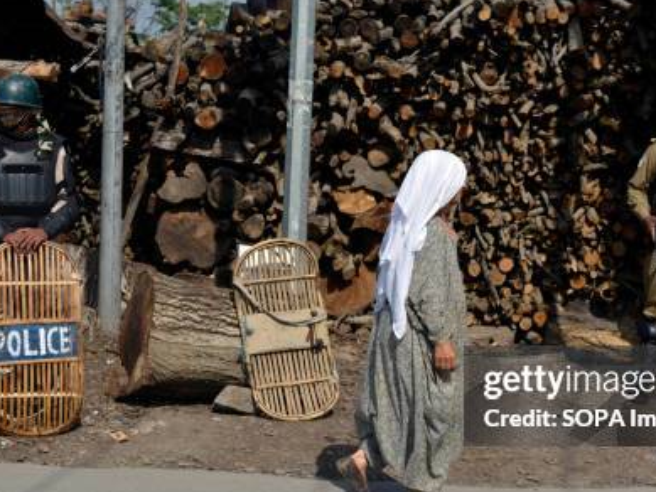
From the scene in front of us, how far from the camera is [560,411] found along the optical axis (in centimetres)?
818

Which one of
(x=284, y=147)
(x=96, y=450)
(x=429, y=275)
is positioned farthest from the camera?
(x=284, y=147)

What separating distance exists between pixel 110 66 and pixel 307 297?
219cm

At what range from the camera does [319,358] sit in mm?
8232

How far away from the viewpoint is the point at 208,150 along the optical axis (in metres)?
9.83

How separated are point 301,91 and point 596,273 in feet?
10.1

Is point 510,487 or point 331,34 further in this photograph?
point 331,34

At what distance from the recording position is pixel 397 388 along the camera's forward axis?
6.05 metres

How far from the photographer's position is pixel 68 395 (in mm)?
7550

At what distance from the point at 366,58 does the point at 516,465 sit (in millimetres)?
3750

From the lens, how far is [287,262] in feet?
27.5

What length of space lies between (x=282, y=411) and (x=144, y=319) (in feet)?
3.49

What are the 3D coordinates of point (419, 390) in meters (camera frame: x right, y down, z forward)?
(0.43, 0.68, 5.95)

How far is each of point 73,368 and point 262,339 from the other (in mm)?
1218

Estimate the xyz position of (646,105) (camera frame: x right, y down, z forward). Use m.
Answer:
(2.44, -1.08, 9.74)

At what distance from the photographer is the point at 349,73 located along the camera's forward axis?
9759mm

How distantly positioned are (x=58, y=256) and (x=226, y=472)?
5.68 feet

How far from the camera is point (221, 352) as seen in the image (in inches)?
319

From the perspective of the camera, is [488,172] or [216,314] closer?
[216,314]

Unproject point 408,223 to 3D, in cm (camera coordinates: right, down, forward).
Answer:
(38, -11, 594)

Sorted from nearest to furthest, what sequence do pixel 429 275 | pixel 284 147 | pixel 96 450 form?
pixel 429 275 → pixel 96 450 → pixel 284 147

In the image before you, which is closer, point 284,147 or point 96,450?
point 96,450

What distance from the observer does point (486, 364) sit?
9398 mm
